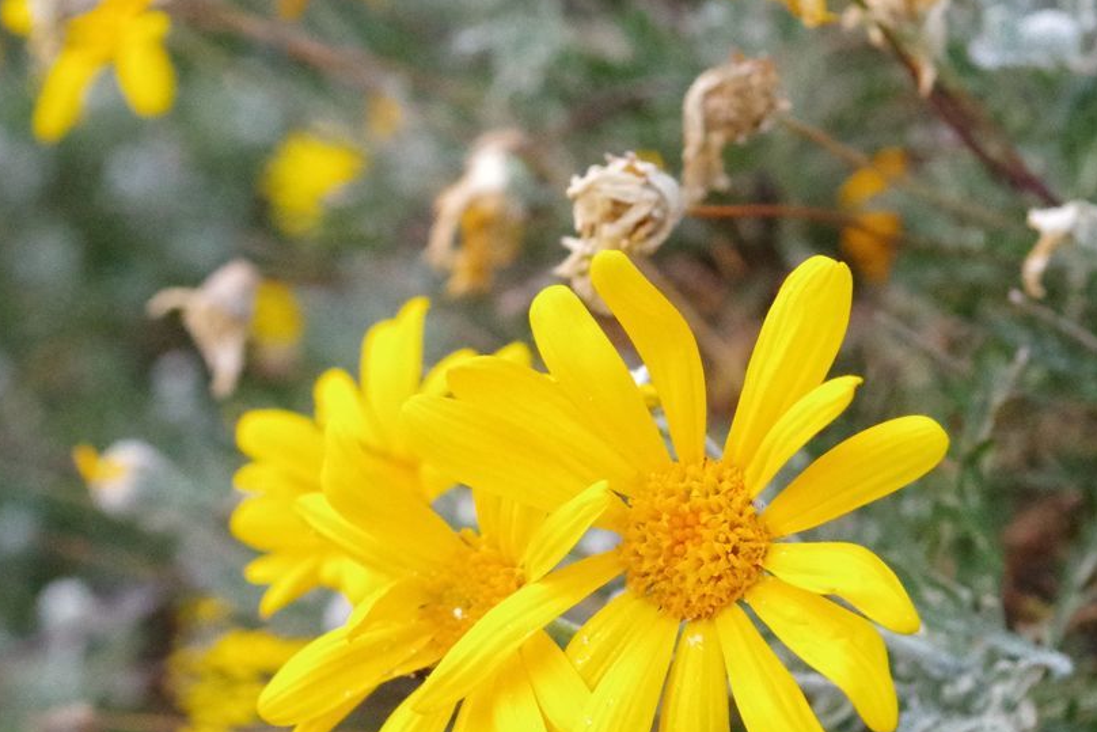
depth reading for the yellow flower cluster located at (553, 564): 16.5 cm
depth reading for the dried seed head located at (479, 216): 22.6 cm
depth reading for the spot at (406, 527): 18.0 cm
depth reading for the flower center florets located at (693, 538): 17.4 cm
depth reading for the spot at (592, 394): 17.2 cm
